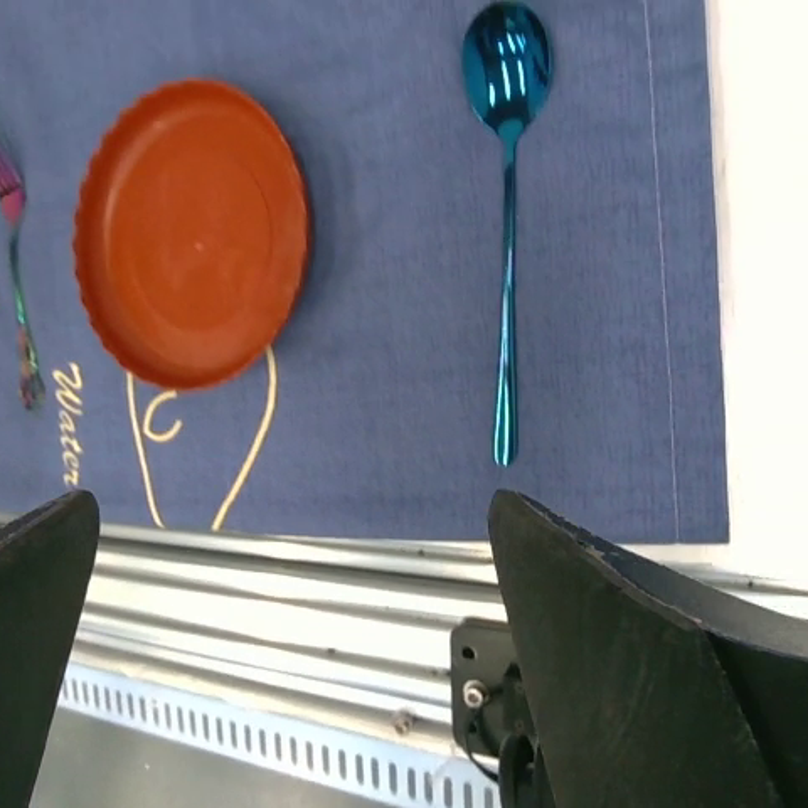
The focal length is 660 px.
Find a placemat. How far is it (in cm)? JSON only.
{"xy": [354, 433], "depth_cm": 36.1}
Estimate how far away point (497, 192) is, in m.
0.31
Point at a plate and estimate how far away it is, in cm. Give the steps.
Pixel: (194, 228)
Edges: (191, 79), (191, 388)
Size in pixels = 388 − 79 = 309 px
Physical size ≈ 17.3 cm
Depth = focal length × physical size ÷ size in pixels = 660 × 17.3 ÷ 309 = 37.0 cm
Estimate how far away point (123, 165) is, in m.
0.41
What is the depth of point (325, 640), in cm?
38.6
